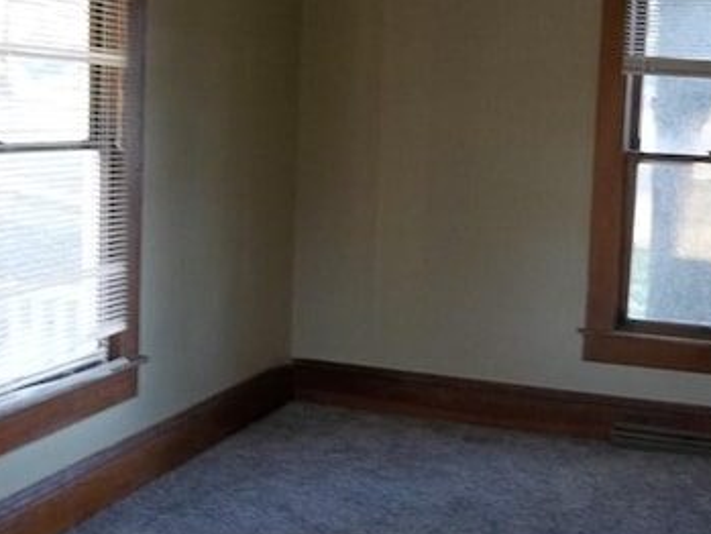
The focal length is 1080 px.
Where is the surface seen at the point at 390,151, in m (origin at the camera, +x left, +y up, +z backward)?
(-0.15, 0.51, -4.77)

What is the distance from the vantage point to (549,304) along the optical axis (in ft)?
15.1

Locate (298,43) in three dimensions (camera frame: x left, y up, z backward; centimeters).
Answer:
(25, 100, -479)

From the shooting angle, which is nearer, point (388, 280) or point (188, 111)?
point (188, 111)

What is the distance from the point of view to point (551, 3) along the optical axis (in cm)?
444

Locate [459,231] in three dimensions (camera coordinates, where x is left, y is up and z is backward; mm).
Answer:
(-455, 157, -4706)

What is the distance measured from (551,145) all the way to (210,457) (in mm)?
1884

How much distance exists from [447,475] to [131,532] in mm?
1216

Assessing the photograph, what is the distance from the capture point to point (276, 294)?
4.82m

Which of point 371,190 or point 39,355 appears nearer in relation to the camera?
point 39,355

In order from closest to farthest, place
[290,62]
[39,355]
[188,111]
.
[39,355] < [188,111] < [290,62]

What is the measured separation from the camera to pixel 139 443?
12.5 feet

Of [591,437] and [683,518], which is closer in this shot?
[683,518]

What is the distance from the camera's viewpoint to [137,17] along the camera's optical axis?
3553mm

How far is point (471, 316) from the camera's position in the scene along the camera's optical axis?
4.73 meters

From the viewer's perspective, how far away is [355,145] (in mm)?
4816

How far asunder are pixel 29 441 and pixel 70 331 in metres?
0.37

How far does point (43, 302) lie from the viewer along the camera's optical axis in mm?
3282

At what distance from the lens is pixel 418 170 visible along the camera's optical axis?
474cm

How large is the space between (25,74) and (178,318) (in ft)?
4.00

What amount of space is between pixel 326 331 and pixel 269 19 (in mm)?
1430

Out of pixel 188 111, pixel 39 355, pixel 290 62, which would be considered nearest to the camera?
pixel 39 355

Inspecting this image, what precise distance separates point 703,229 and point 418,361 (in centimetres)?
136
